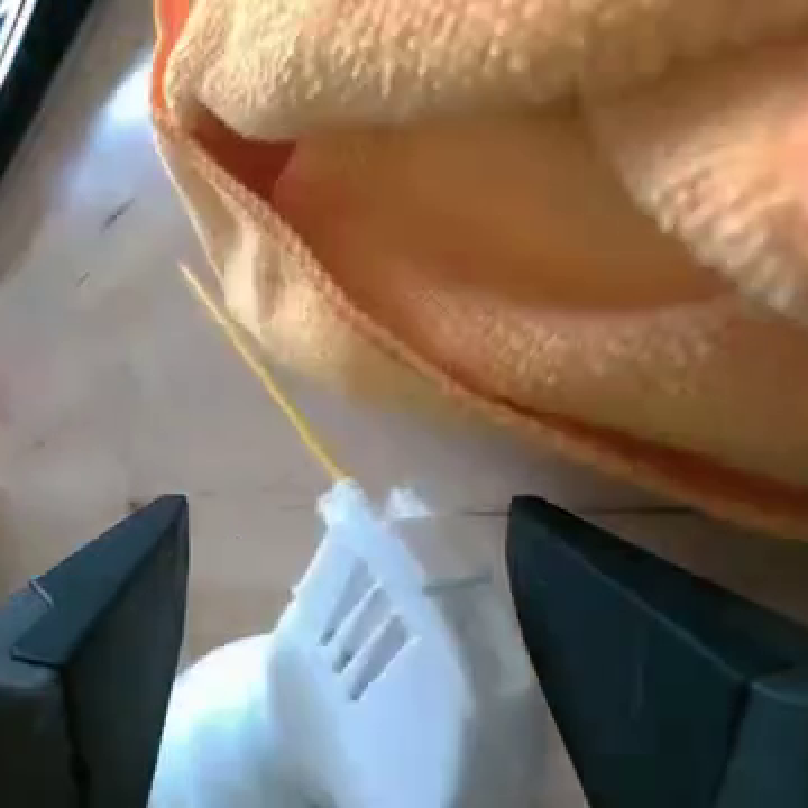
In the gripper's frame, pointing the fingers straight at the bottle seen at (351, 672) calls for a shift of 0.2 cm to the left and 3.3 cm down.
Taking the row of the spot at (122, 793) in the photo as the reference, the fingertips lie above it.
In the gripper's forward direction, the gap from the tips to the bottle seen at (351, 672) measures 0.7 cm.
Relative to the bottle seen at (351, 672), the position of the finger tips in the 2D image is higher.
